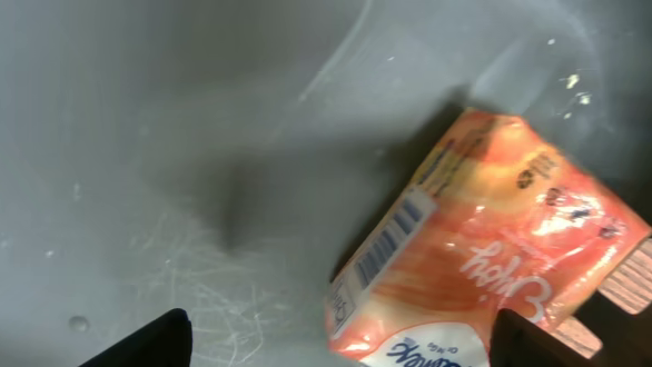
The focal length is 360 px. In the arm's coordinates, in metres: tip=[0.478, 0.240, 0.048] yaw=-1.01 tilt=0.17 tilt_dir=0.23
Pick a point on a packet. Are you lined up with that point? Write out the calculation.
Packet: pixel (451, 274)
Going straight down, the gripper lands at: (326, 264)
Offset right in the image ≈ 0.034 m
Offset up in the image ≈ 0.011 m, ignoring height (the point only appears below the landing spot because of the viewpoint)
Image right, in the arm's axes = (cos(yaw), sin(yaw)) = (cos(-1.01), sin(-1.01)) = (0.532, -0.847)
Image up, in the arm's axes = (-sin(yaw), cos(yaw)) = (0.847, 0.532)
Move = offset right × image right + offset up × image up = 0.034 × (0.532, -0.847) + 0.011 × (0.847, 0.532) = (0.027, -0.023) m
New position = tip + move = (0.478, 0.240) + (0.027, -0.023) = (0.505, 0.217) m
Length of the move = √(0.027² + (-0.023)²) = 0.035 m
Lined up (within 0.02 m)? 0.035 ≥ 0.02, so no
